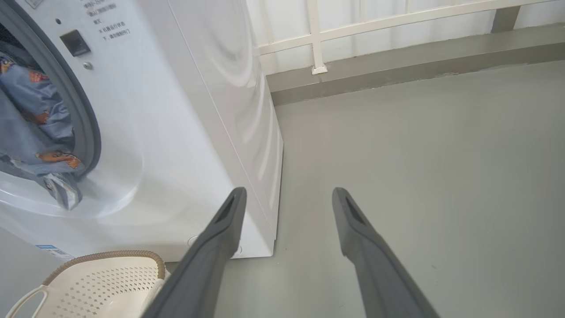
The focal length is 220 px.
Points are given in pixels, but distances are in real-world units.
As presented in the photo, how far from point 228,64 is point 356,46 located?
2.691 ft

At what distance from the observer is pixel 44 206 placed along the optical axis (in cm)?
37.4

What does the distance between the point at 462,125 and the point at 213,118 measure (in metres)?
0.693

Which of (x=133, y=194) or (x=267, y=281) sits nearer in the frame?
(x=133, y=194)

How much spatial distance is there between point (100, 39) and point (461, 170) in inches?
26.55

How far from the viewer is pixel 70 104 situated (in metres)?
0.247

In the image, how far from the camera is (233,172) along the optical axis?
0.296 meters

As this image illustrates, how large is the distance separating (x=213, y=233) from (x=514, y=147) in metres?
0.731

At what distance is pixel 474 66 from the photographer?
0.790 m

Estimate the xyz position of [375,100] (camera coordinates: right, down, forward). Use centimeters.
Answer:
(34.5, -20.6, 79.9)

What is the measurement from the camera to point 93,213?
0.362 metres

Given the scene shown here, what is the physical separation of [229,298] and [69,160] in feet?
1.160

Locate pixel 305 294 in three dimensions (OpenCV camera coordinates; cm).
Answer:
(4.2, 24.9, 38.4)

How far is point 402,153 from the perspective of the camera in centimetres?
58.1

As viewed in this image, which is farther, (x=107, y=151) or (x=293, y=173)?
(x=293, y=173)

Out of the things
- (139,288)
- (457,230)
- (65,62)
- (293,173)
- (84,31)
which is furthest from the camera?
(293,173)

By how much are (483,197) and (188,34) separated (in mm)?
597

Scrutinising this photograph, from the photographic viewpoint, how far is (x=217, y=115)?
271 millimetres

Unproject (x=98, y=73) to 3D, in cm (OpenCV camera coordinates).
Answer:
(-19.5, -8.8, 22.1)

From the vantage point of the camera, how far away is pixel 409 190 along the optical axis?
1.618 feet

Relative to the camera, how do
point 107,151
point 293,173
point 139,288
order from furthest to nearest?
point 293,173 > point 139,288 > point 107,151

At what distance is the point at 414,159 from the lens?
55.7cm

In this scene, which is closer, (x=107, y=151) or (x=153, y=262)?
(x=107, y=151)
